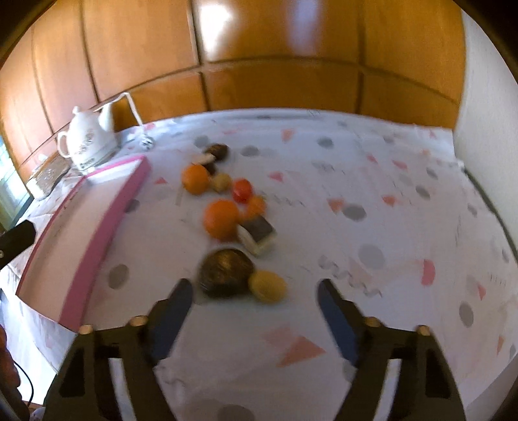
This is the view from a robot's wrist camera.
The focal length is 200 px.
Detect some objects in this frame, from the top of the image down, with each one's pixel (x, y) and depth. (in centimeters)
dark brown round object: [220, 151]; 30.5 cm
dark brown round object: [211, 167]; 28.0 cm
orange fruit: [195, 179]; 24.2 cm
small yellow-brown ball: [221, 182]; 24.9 cm
red tomato: [242, 190]; 22.9 cm
orange fruit: [256, 206]; 21.1 cm
orange fruit: [221, 217]; 18.6 cm
small dark brown object: [256, 234]; 17.0 cm
dark brown round object: [223, 273]; 15.0 cm
small yellow-brown ball: [268, 287]; 14.5 cm

